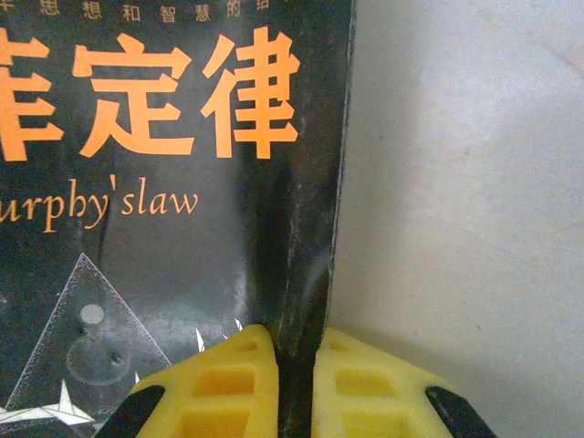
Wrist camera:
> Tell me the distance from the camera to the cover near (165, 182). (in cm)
9.2 cm
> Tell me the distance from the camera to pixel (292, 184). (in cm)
7.4 cm
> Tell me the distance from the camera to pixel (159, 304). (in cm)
9.9 cm
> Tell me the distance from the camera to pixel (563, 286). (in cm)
6.4 cm
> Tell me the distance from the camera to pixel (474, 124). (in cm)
6.9 cm
